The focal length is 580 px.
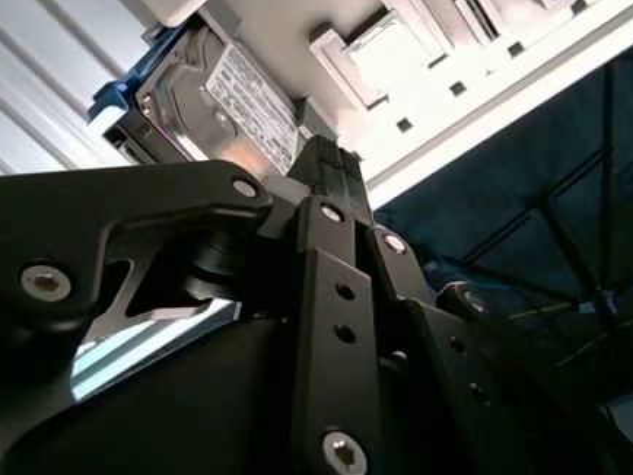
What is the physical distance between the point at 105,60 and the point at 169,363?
32.4cm

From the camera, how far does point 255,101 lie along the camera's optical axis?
0.301 meters

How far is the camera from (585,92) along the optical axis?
1192 millimetres

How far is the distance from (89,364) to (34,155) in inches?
8.23

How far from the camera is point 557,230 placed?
49.88 inches

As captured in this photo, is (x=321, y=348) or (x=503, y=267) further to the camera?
(x=503, y=267)

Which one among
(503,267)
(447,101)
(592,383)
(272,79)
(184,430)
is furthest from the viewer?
(592,383)

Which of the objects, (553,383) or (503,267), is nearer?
(553,383)

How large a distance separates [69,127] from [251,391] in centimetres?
35.3

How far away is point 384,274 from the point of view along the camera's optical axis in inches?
4.45

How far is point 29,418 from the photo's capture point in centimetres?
6.8

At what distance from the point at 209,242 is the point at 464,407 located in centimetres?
5.4

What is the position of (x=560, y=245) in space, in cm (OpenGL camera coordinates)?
(51.0, -1.6, -123.0)

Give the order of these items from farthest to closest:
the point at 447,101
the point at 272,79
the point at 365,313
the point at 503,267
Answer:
the point at 503,267, the point at 447,101, the point at 272,79, the point at 365,313

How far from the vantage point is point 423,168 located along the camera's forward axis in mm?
391

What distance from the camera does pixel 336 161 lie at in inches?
6.19

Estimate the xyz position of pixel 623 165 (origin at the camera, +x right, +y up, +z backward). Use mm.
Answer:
(676, 160, -1292)

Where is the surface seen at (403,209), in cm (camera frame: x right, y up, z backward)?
(20.2, 6.8, -136.4)

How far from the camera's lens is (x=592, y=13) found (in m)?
0.334

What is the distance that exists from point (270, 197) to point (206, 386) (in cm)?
5.0

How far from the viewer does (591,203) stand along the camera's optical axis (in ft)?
4.354

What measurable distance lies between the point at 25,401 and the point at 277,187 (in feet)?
0.245

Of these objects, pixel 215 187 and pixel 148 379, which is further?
pixel 215 187
